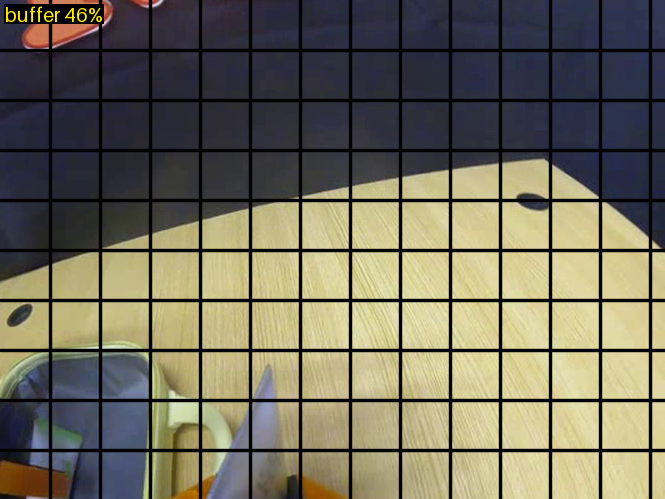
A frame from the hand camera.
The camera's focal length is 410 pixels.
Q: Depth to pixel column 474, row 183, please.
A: 0.654 m, roughly.
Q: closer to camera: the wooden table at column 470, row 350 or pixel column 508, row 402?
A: Pixel column 508, row 402 is closest.
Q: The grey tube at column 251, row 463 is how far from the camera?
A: It's 0.108 m away.
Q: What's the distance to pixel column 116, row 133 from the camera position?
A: 0.465 m from the camera.
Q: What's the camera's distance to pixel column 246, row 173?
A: 0.581 m.
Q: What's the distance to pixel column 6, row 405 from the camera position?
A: I'd estimate 0.284 m.
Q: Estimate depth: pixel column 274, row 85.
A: 0.485 m, roughly.
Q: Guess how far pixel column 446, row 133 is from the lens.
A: The depth is 0.607 m.
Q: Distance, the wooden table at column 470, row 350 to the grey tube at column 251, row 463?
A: Estimated: 0.331 m.
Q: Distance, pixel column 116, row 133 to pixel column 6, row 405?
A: It comes to 0.412 m.
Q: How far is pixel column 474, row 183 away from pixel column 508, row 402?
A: Roughly 0.436 m.
